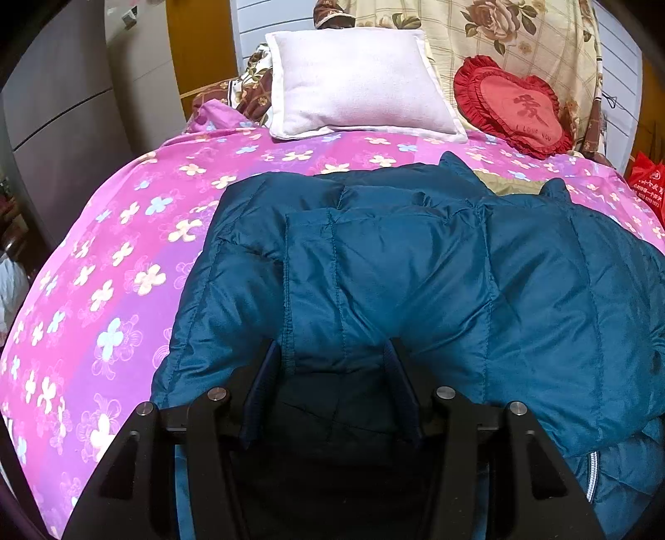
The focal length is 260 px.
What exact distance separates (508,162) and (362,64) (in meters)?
0.355

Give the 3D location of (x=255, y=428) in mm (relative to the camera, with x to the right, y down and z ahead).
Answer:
(-25, 49, 70)

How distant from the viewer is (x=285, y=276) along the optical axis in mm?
116

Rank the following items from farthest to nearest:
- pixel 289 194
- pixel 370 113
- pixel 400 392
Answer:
pixel 370 113 > pixel 289 194 > pixel 400 392

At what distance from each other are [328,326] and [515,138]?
2.537 feet

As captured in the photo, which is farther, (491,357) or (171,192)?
(171,192)

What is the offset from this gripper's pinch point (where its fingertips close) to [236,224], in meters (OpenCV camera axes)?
(-0.055, -0.066, 0.007)

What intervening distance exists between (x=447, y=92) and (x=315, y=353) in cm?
78.7

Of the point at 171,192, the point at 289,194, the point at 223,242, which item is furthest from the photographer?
the point at 171,192

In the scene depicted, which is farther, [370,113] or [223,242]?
[370,113]

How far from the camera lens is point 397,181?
0.205 m

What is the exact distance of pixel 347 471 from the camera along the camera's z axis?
0.253 feet

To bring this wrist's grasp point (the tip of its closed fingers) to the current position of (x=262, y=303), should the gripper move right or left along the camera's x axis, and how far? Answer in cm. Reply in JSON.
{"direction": "left", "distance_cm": 3.2}

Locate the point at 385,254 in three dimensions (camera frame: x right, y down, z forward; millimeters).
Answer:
(25, -11, 116)

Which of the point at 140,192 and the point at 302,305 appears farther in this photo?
the point at 140,192

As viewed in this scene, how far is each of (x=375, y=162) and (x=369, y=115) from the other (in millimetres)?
180

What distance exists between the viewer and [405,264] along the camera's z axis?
11.5cm

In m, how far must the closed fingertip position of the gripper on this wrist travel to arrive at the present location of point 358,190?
0.104

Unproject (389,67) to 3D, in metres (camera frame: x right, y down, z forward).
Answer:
(0.120, -0.448, 0.396)

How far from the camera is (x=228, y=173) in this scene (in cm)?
33.0

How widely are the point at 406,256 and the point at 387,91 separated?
46.6 cm

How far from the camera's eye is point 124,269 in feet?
0.678

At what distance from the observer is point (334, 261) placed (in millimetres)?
117

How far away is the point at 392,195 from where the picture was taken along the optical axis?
160 millimetres

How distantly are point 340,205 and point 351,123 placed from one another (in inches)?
14.14

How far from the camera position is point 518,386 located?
0.085 metres

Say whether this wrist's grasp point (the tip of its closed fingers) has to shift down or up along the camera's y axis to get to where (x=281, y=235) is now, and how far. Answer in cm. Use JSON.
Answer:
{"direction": "up", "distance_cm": 5.8}
